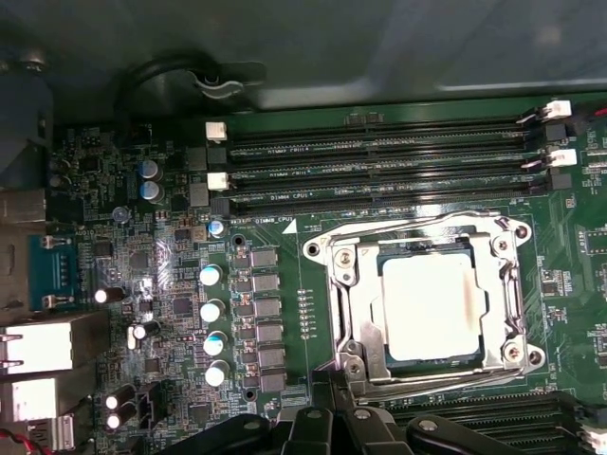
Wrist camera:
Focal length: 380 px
[request] I'm checking: the cpu cover at 354,313 further than 0.08m from the camera? (yes/no)
[reply] Yes.
[request] Estimate how far pixel 419,268 lies from the cpu cover at 354,313 in the physical scene. (in m)
[reply] 0.033
[request] In this picture, how far from the camera is pixel 208,246, in m?
[reply] 0.163
[request] how far away is pixel 105,157 from the camera in this shot
(in m)
[reply] 0.164
[request] Judging from the image, how far is the thin metal locking lever at 418,225 from pixel 211,197, in m?
[reply] 0.090
[request] i need the depth for the thin metal locking lever at 418,225
(in m)
[reply] 0.164
[request] Camera distance of pixel 351,176, in m?
[reply] 0.166
